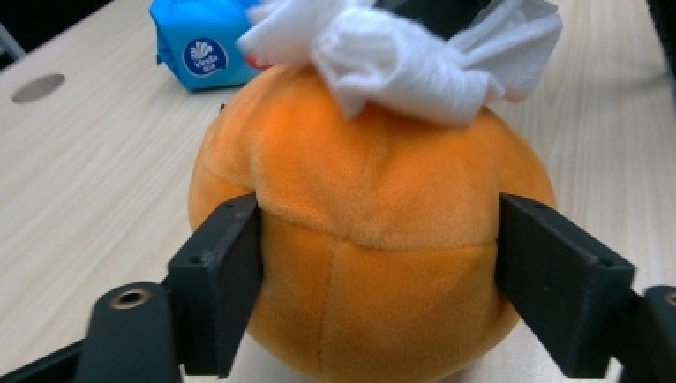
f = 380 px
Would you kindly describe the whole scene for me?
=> A soft, round orange plush object with visible seams sits between two black gripper fingers above a pale, wood-grained surface. Crumpled white tissue or cloth appears at its top edge, next to something dark. A blue package with a Vinda logo lies behind it, and a round grey disc is visible on the surface to the left.
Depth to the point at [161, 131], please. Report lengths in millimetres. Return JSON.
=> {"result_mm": 292}
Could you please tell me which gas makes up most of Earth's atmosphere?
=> Nitrogen makes up most of Earth's atmosphere.
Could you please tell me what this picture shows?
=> It shows a round, orange plush object between two black gripper fingers, with crumpled white tissue or cloth near the top of the view.
